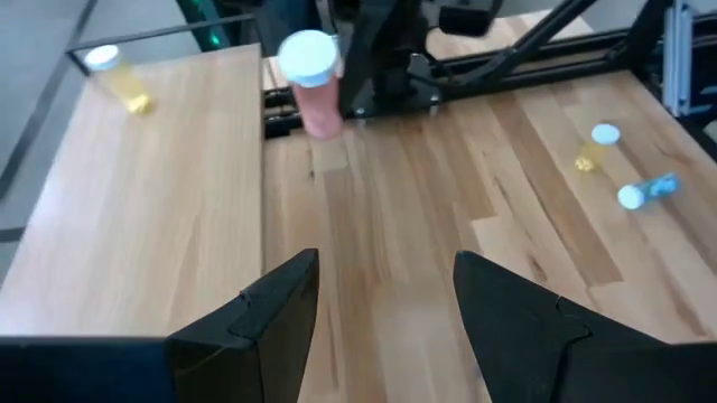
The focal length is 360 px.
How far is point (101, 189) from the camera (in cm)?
30.8
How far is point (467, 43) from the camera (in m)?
0.593
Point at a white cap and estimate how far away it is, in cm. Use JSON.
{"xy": [606, 133], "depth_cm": 40.4}
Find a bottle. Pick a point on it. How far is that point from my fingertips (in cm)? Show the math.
Where the fingertips would meet: at (394, 268), depth ≈ 11.0 cm
Bottle: at (105, 63), depth ≈ 31.3 cm
Forward = object depth − fingertip depth = 31.3 − 11.0 = 20.3 cm
Right of the fingertips ≈ -23.2 cm
Down from the fingertips ≈ -14.2 cm
Straight-line distance = √(forward² + right² + down²) = √(20.3² + (-23.2)² + (-14.2)²) = 33.9 cm
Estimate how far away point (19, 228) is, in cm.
154.1
